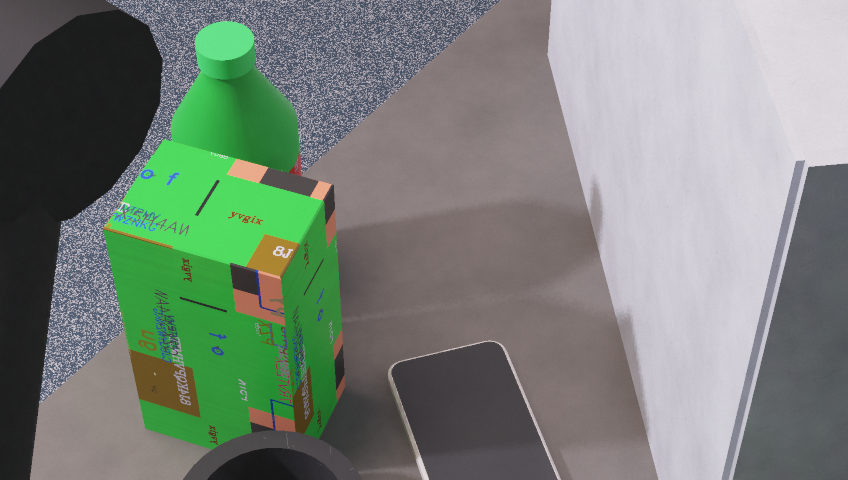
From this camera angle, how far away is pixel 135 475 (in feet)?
2.971

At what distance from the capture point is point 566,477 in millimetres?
905

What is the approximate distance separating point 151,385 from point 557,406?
8.86 inches

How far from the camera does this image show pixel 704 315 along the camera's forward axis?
770mm

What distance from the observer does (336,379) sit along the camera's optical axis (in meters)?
0.923

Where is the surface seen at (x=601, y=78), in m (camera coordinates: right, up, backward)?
(0.102, 0.092, -0.958)

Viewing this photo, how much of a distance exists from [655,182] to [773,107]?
212mm

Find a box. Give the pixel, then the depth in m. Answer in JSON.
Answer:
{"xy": [228, 296], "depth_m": 0.807}

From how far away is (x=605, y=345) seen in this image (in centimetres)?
96.6

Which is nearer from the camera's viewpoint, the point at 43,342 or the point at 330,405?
the point at 43,342

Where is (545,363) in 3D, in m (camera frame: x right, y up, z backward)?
(0.069, -0.071, -0.957)

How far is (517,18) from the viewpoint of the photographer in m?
1.159

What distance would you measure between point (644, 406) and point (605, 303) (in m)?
0.085

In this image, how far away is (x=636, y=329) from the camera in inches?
36.43

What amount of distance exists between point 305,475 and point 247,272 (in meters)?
0.139

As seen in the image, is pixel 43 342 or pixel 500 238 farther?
pixel 500 238

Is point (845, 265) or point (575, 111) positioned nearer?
point (845, 265)

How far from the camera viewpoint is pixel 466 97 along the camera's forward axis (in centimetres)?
110.6
